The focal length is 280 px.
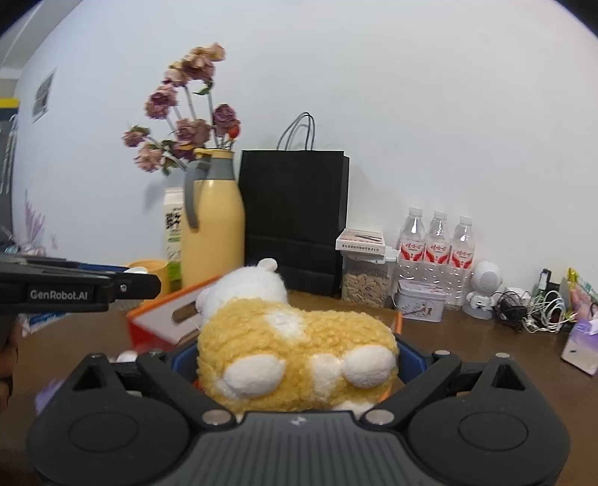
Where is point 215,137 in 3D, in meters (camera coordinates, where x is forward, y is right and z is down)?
(0.546, -0.188, -0.294)

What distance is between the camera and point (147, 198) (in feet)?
2.78

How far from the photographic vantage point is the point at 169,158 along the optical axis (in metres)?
0.59

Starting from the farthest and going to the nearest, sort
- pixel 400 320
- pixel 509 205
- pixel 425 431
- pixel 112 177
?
pixel 112 177, pixel 509 205, pixel 400 320, pixel 425 431

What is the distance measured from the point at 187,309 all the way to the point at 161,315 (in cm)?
5.7

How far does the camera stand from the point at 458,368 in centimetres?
7.9

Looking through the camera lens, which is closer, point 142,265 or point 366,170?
point 142,265

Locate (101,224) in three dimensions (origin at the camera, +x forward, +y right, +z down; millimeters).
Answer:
(962, -856, -198)

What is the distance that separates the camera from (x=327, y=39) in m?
0.56

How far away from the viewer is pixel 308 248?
0.60 metres

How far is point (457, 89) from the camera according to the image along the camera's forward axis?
0.50 m

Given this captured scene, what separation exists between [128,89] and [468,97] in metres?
1.18

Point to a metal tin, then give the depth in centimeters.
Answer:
[421, 305], 53.3 centimeters

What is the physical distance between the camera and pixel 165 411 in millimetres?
54

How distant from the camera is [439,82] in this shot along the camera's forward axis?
513 millimetres

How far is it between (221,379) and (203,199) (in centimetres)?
46.5

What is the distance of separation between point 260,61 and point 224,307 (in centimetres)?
80.5

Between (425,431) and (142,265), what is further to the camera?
(142,265)
